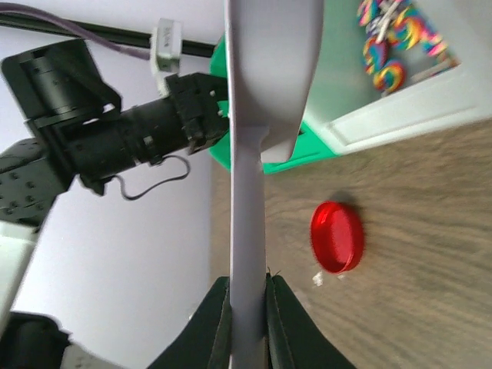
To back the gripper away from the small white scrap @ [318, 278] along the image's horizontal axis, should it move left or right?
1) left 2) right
1)
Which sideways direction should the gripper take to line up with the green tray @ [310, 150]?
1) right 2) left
1)
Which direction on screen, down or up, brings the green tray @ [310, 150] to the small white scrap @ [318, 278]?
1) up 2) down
2)
